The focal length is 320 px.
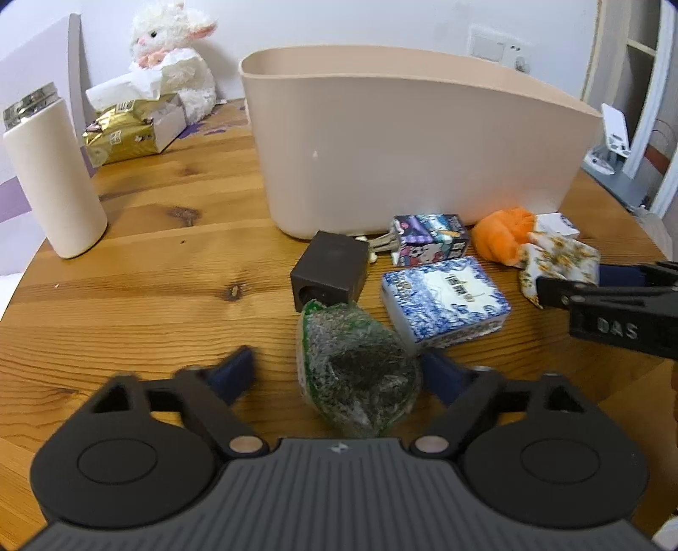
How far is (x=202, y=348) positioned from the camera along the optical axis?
16.1cm

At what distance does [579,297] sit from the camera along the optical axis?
0.12 metres

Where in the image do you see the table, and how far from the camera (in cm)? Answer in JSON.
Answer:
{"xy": [169, 275], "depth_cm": 19.9}

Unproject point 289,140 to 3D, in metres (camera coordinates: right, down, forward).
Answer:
(-0.027, -0.071, 0.155)

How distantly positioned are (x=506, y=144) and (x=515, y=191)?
0.05 metres

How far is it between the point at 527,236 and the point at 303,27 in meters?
0.52

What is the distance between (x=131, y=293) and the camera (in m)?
0.19

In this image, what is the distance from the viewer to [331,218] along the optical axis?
0.20 metres

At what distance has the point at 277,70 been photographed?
0.880ft

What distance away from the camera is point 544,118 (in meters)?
0.16

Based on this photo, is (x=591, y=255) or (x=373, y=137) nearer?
(x=373, y=137)

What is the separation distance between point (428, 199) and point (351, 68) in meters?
0.20

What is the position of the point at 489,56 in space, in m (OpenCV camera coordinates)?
(0.318, -0.468, 0.499)

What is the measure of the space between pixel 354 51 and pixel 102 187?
0.34 m

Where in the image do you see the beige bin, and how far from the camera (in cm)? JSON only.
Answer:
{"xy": [403, 148], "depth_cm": 16.4}

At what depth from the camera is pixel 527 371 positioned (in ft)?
0.50

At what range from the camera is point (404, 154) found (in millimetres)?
168

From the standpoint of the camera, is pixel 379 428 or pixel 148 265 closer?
pixel 379 428

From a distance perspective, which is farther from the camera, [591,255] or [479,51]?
[479,51]
